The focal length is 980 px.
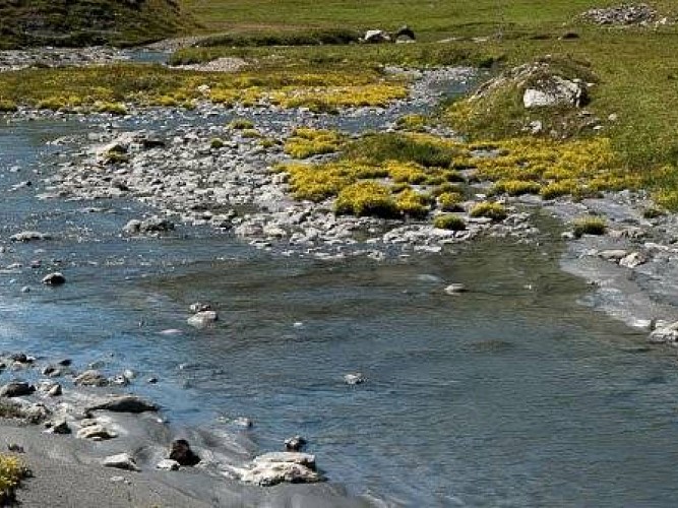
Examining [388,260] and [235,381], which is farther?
[388,260]

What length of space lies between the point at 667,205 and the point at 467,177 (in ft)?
28.9

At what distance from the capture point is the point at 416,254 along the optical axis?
25890 mm

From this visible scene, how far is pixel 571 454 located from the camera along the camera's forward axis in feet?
46.3

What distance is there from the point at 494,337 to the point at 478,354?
3.26 ft

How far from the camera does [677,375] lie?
1676cm

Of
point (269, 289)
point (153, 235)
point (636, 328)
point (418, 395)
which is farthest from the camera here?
point (153, 235)

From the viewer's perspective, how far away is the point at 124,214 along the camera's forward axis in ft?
104

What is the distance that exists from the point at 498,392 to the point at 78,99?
2309 inches

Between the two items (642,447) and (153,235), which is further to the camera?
(153,235)

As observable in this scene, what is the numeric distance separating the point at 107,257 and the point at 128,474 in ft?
46.1

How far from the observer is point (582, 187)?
32.9 m

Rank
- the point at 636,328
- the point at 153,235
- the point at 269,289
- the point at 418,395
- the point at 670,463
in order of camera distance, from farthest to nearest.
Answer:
the point at 153,235
the point at 269,289
the point at 636,328
the point at 418,395
the point at 670,463

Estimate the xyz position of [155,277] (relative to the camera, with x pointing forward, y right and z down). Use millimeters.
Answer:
(24320, -4577, 594)

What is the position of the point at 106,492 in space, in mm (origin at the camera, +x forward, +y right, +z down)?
(12283, -2923, 2994)

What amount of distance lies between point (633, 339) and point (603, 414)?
3.73 metres

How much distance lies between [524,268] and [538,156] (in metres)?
15.2

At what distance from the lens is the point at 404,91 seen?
7065 cm

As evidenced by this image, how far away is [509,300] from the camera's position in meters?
21.8

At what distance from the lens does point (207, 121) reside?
58.3 metres

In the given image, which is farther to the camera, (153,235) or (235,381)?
(153,235)

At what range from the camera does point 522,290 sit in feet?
73.8

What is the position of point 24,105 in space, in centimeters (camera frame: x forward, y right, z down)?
(6762, -2170, -1029)
